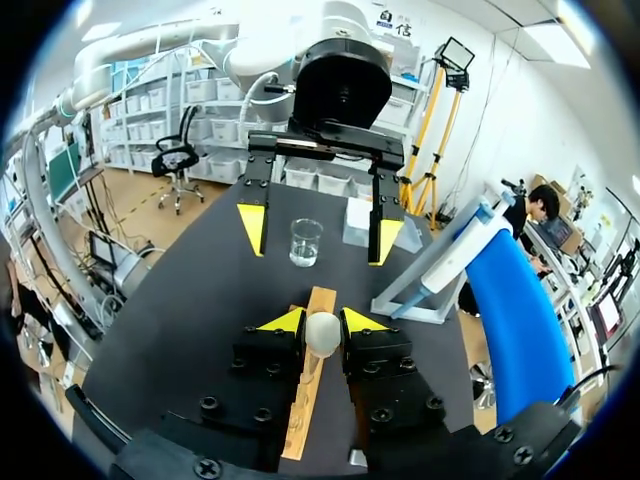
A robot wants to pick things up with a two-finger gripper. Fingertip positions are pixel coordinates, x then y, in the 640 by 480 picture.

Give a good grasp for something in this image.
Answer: [[285, 237], [325, 242]]

